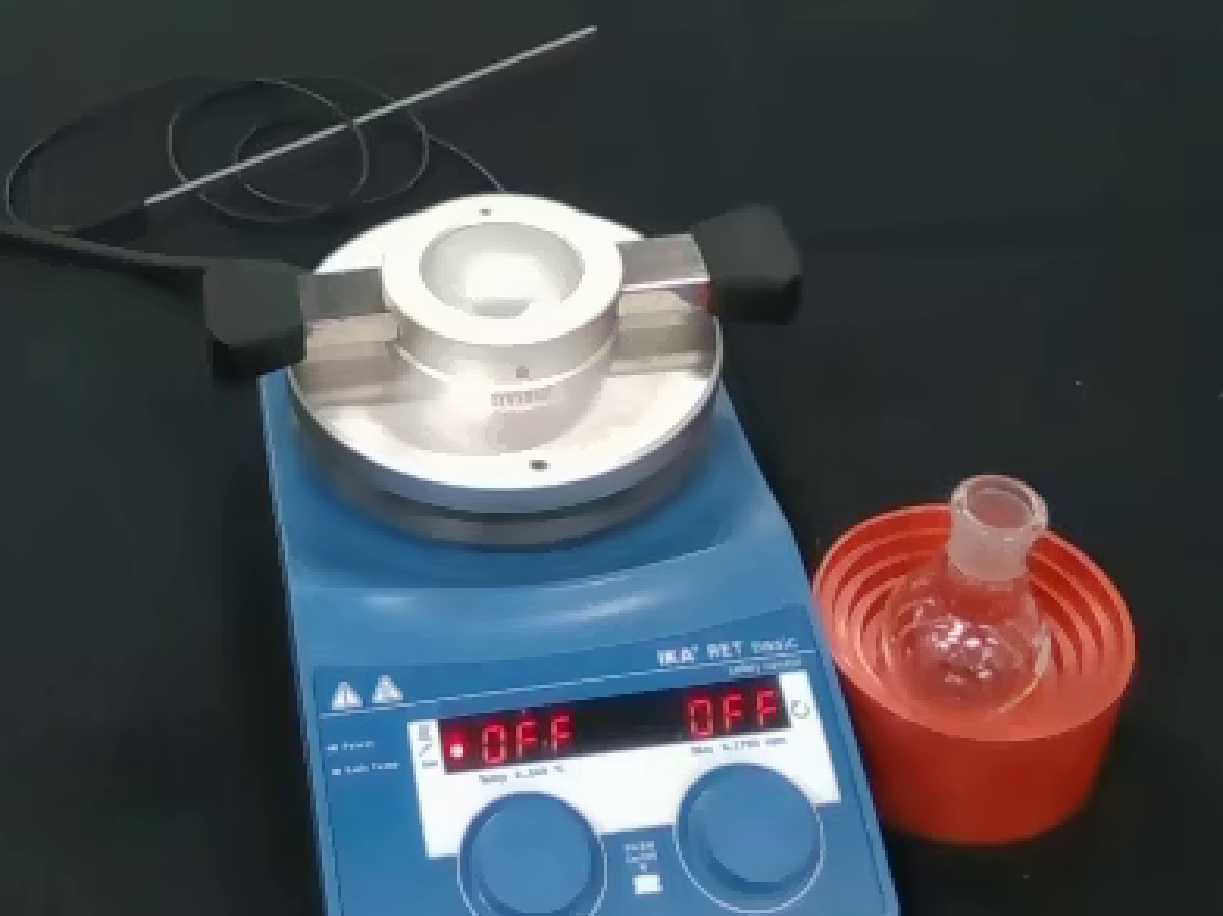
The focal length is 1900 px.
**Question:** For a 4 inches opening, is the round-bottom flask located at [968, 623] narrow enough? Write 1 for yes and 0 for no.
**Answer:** 1

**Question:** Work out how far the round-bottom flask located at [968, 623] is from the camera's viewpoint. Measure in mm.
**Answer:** Around 574 millimeters.

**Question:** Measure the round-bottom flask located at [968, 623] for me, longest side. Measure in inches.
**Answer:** Roughly 2.9 inches at its longest.

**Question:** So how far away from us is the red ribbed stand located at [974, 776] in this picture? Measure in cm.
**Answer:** Approximately 56.1 centimeters.

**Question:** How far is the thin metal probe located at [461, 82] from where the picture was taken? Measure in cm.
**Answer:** 89.9 centimeters from the camera.

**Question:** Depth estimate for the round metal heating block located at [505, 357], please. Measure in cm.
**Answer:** Approximately 58.3 centimeters.

